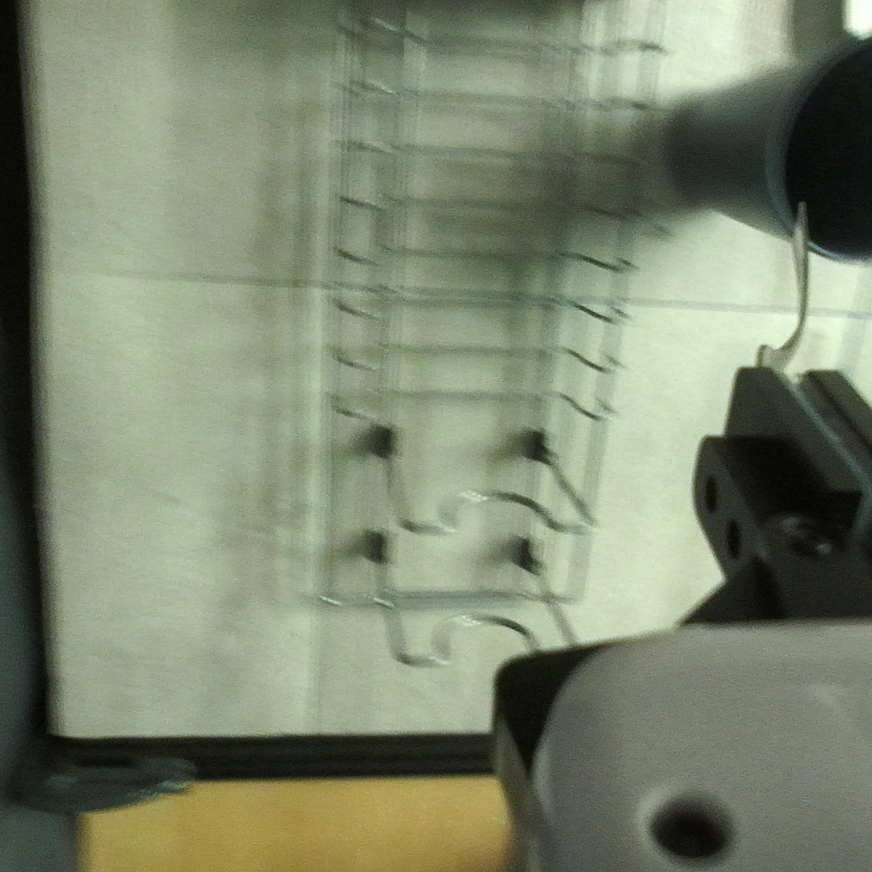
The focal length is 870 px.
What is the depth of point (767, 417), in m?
0.138
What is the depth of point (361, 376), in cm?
49.6
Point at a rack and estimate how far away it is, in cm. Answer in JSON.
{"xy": [496, 92], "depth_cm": 45.8}
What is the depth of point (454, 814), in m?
0.600
